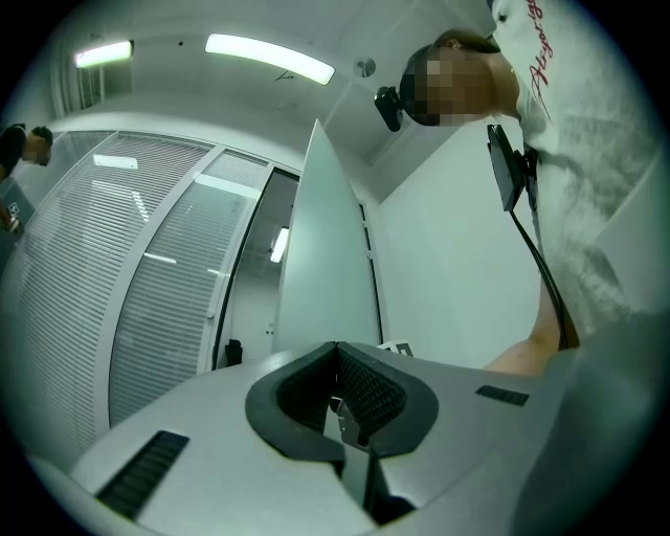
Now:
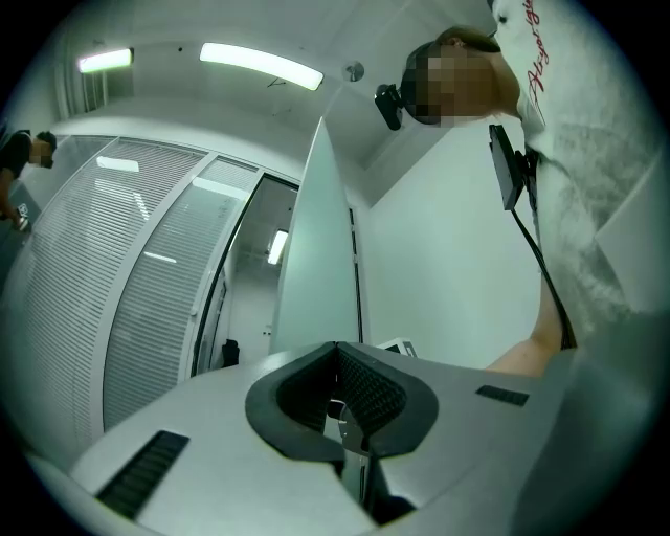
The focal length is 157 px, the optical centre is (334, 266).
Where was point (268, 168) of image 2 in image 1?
[279, 162]
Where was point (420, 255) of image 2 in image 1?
[434, 252]
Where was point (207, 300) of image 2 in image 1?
[224, 303]
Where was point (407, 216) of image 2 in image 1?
[419, 213]
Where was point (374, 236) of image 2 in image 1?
[385, 233]
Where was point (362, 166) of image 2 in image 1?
[368, 163]
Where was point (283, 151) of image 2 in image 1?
[291, 146]
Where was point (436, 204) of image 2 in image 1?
[448, 202]
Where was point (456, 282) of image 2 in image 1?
[472, 277]
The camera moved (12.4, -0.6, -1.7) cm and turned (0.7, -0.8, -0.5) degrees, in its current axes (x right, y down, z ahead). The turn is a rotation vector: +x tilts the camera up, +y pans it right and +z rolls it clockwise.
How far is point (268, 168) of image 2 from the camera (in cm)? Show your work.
In image 1: (279, 162)
Lens distortion: too large to triangulate
Depth by eye ≈ 115.7 cm
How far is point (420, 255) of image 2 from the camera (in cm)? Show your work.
In image 1: (434, 252)
Lens distortion: too large to triangulate
Depth by eye ≈ 99.9 cm
